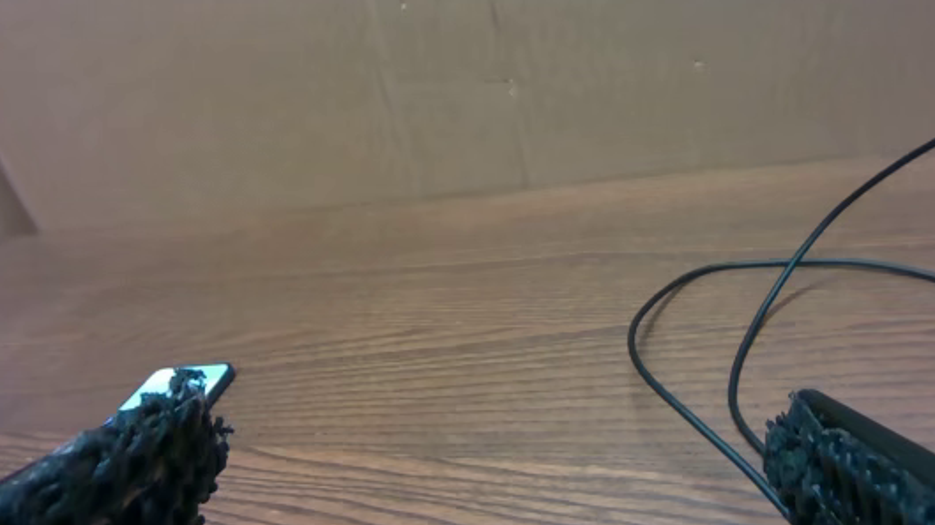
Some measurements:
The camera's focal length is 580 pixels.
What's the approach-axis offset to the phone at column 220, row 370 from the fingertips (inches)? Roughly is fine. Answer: Roughly 11 inches ahead of the tips.
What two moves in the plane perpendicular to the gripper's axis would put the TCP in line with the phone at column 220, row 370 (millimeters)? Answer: Shift 224 millimeters left and 228 millimeters down.
